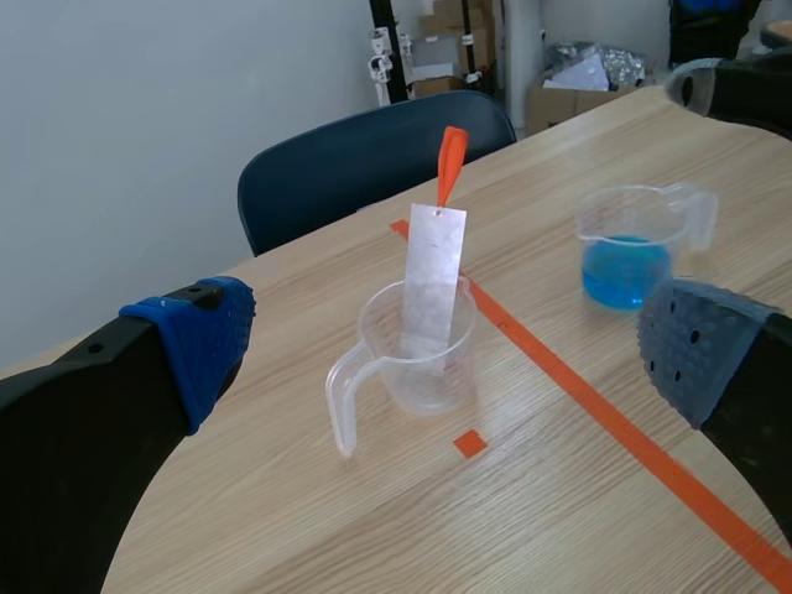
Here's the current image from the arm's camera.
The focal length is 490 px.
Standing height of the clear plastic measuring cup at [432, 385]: 9 cm
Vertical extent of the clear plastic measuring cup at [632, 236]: 9 cm
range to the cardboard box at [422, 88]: 227 cm
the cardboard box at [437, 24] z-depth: 237 cm
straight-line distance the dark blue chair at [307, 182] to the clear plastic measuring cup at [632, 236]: 46 cm
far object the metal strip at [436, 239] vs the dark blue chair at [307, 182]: The dark blue chair
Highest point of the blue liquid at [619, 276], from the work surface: 7 cm
